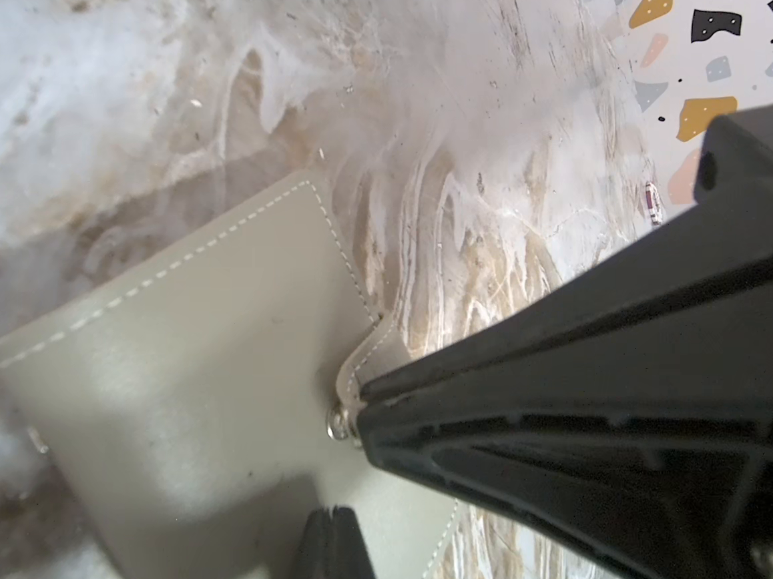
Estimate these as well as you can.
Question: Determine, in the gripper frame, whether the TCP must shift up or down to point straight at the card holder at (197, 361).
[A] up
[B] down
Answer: A

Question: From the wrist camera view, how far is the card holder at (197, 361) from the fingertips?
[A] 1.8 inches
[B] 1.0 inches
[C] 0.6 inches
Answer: A

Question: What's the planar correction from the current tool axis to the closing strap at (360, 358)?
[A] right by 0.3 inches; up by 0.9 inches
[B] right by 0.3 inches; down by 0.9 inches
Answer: A

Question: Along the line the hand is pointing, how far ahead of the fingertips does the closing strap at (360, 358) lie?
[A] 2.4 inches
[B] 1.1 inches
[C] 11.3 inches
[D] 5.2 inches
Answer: B

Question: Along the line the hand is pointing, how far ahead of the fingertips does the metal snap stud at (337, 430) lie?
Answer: 0.6 inches

